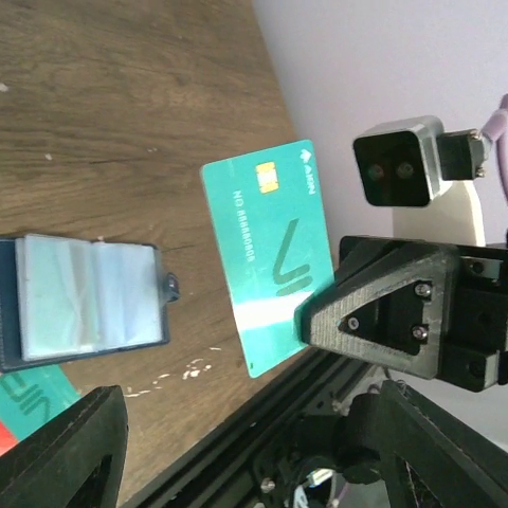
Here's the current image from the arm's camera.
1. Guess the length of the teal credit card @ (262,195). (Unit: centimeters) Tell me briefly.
About 8.4 cm, I think.
